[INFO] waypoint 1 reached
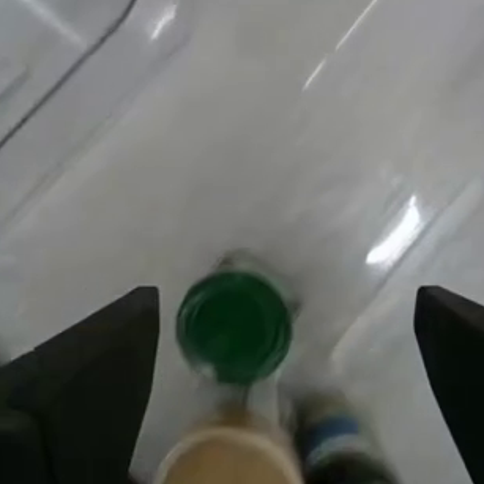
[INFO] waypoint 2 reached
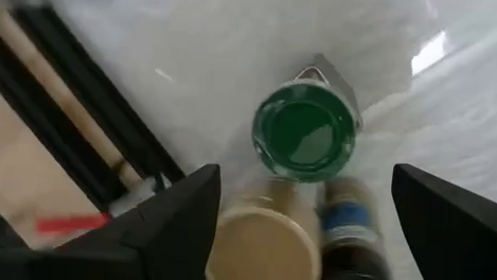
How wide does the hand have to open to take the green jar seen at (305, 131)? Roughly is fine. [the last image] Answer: Around 5 cm, I'd say.
